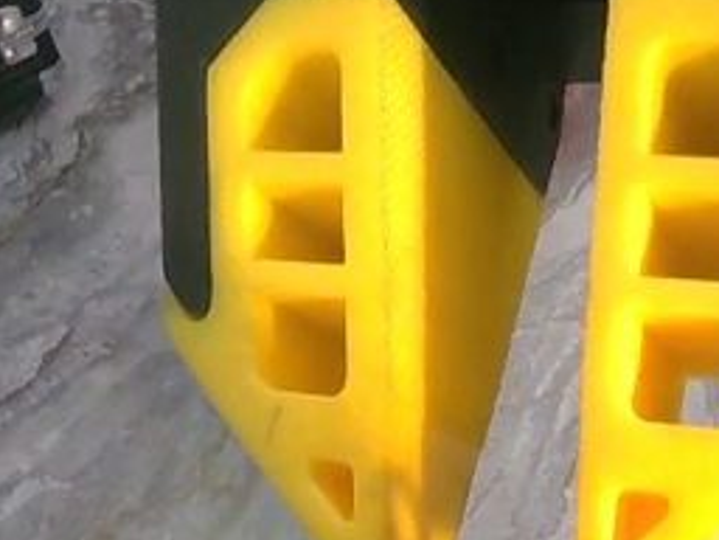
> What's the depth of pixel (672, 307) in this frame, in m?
approximately 0.094 m
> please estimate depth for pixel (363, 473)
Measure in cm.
approximately 10.9 cm
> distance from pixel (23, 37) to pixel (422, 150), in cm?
approximately 36.6 cm
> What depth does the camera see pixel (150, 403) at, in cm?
approximately 34.0 cm
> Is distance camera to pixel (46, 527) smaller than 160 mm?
nope
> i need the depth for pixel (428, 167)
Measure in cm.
approximately 11.5 cm
